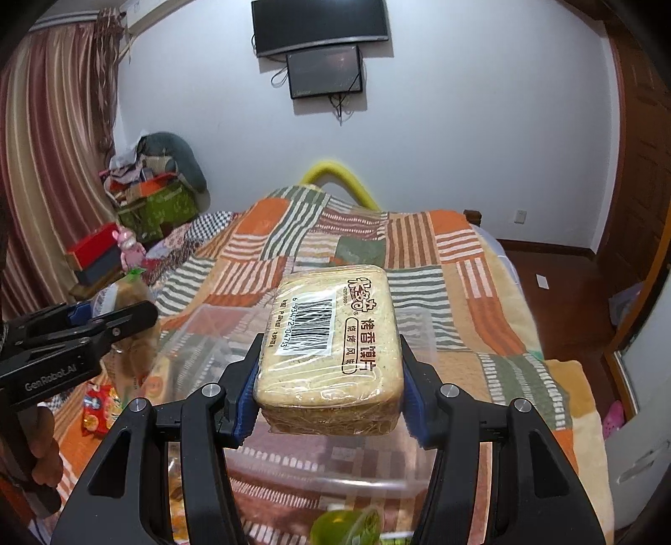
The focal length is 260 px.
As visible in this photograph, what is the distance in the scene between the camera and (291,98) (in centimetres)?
116.1

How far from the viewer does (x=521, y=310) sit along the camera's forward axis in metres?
0.37

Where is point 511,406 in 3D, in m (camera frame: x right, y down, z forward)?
(0.060, 0.042, 0.061)

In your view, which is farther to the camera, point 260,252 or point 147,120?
point 147,120

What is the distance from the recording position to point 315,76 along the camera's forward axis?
3.459 feet

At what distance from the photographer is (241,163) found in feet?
4.87

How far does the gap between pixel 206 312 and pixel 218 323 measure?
21mm

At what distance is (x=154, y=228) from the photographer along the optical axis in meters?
1.33

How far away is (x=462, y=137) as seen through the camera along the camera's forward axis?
115.8cm

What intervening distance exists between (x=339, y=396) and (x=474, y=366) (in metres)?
0.22

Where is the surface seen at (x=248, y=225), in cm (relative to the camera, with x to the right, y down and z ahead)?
(-22.7, -15.0, 70.5)

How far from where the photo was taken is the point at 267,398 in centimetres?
8.1

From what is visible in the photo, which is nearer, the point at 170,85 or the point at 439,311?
the point at 439,311

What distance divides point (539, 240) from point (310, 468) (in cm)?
199.1

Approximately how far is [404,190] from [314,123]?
64.9cm

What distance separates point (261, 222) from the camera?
71.1cm

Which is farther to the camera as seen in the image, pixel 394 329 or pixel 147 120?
pixel 147 120

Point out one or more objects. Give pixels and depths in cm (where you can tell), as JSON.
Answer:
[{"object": "yellow wrapped cracker pack", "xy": [331, 331], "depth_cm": 10.0}, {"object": "clear plastic bin", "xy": [287, 461]}, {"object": "green jelly cup", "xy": [348, 524]}]
